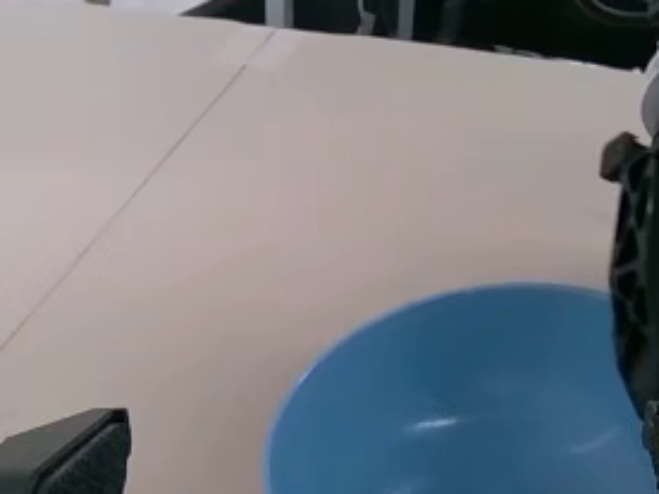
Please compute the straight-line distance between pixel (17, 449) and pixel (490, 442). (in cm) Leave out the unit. 24.8
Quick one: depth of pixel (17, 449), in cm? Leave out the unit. 8.5
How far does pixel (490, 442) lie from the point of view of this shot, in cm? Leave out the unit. 31.4
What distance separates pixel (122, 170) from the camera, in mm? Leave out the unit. 591
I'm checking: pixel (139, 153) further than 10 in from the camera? Yes
